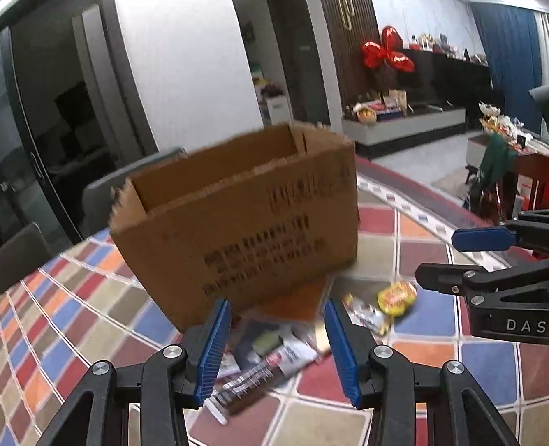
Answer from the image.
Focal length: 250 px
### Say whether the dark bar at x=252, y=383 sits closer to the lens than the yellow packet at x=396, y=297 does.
yes

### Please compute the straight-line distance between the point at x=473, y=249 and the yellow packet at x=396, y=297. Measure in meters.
~0.095 m

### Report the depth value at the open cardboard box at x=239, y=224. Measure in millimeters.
212 mm from the camera.

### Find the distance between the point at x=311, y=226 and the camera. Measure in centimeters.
It's about 24.3 cm away.

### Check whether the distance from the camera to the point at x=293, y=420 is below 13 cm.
no

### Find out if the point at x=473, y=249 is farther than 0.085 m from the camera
yes

